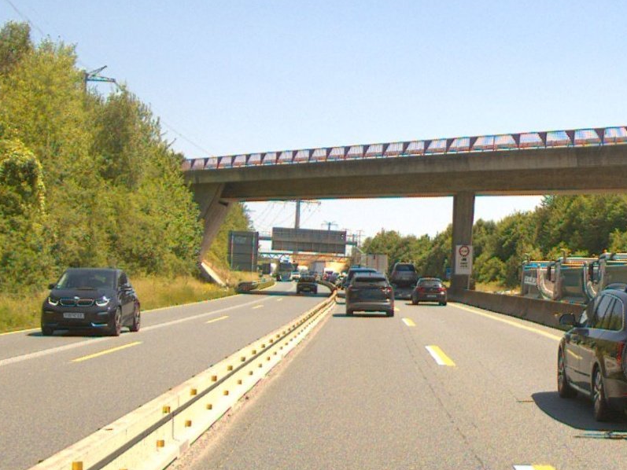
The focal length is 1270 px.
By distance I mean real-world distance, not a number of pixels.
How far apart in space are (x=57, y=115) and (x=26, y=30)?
22418mm

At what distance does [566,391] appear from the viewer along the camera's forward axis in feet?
52.9

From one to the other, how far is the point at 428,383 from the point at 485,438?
622 cm

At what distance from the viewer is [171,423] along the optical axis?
10.4m

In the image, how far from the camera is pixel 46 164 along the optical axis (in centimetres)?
5041

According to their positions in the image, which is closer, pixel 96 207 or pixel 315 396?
pixel 315 396

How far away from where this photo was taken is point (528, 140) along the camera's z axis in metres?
78.6

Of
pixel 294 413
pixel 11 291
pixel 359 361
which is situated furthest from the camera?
pixel 11 291

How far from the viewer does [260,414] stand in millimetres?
14011

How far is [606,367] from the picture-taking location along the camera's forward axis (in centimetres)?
1359

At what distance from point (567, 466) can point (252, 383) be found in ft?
23.4

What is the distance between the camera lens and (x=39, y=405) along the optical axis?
1475 centimetres

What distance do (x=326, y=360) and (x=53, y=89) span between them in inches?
1561

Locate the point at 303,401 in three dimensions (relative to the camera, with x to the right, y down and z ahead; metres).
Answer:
(-0.12, 1.92, 15.40)

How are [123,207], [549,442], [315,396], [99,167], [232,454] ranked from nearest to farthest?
[232,454], [549,442], [315,396], [99,167], [123,207]

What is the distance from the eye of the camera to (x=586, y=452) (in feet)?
36.2

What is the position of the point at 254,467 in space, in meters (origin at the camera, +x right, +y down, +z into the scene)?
(-0.47, 1.77, 10.17)

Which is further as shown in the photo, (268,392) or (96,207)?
(96,207)

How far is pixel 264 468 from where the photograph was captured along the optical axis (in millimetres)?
10051

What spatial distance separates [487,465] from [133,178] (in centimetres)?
6197

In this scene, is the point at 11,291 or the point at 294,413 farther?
the point at 11,291

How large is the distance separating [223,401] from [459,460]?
4.18m

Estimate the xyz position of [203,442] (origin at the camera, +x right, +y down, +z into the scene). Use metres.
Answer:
(-1.00, 1.80, 11.66)
